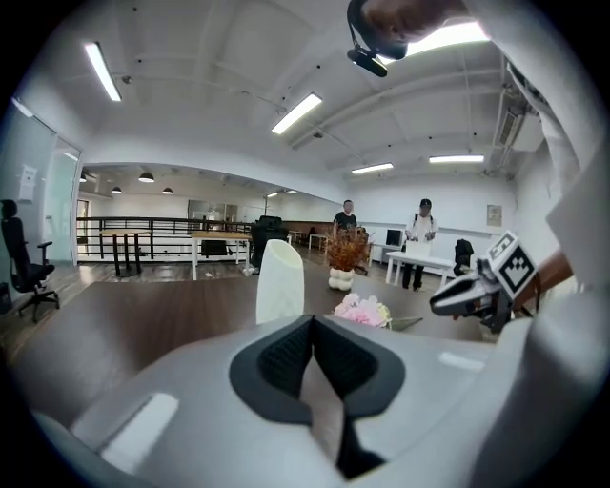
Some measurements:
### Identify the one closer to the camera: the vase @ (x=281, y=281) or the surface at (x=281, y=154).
the vase @ (x=281, y=281)

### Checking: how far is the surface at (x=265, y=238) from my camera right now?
186.4 cm

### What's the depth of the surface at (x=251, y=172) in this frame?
319.1 cm

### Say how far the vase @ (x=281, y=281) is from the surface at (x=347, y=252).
38.2 cm

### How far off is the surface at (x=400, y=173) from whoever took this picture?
371.5 cm

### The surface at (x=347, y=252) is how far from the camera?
51.8 cm

